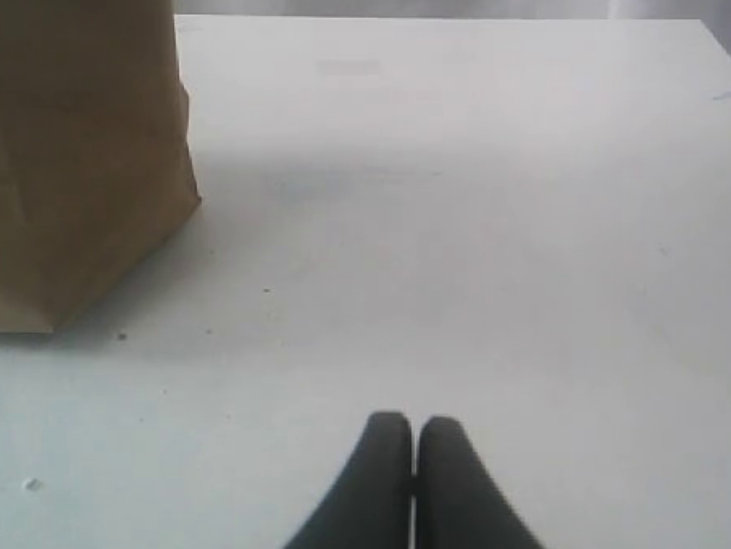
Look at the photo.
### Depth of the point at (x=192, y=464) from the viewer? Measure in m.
roughly 0.32m

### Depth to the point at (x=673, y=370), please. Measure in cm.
roughly 34cm

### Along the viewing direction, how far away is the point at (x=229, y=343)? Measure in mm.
roughly 371mm

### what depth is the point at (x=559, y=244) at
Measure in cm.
roughly 42cm

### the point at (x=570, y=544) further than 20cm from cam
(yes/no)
yes

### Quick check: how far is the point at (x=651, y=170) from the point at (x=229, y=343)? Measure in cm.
roughly 27cm

